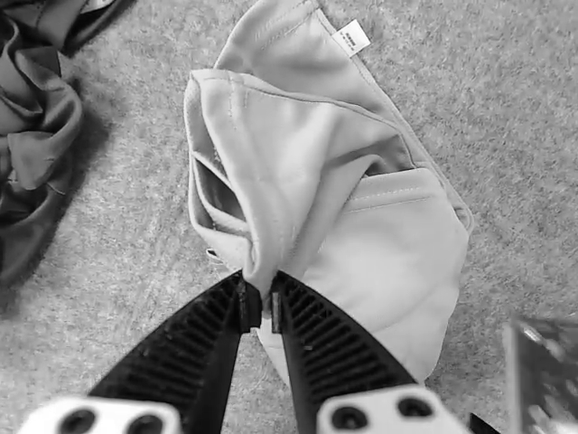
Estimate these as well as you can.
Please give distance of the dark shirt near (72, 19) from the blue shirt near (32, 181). 7.9 cm
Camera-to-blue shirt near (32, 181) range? 19.6 cm
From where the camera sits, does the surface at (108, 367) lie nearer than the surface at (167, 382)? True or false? false
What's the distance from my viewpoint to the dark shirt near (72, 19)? 19.4 cm
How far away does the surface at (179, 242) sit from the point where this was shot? 23.6 cm
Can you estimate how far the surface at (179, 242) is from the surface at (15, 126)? 9.8 cm
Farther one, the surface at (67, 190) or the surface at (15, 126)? the surface at (67, 190)
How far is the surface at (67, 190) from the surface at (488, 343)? 26.4 cm
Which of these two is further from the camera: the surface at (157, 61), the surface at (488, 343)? the surface at (488, 343)
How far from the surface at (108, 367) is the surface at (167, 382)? 20.1 cm
